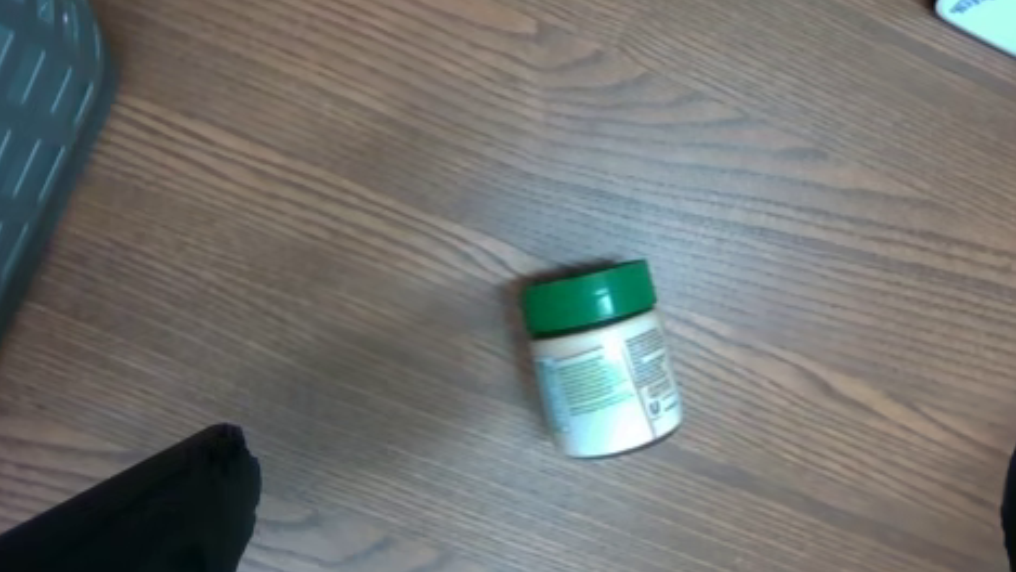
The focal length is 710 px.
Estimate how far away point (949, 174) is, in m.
0.438
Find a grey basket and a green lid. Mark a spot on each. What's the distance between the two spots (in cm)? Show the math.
Grey basket: pixel (5, 57), depth ≈ 25.0 cm
Green lid: pixel (583, 302), depth ≈ 32.4 cm
Difference across the image ≈ 22.7 cm
Depth difference = 32.4 - 25.0 = 7.4 cm
Distance = √(difference across the image² + depth difference²) = √(22.7² + 7.4²) = 23.9 cm
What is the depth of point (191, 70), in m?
0.359
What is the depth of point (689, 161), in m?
0.407
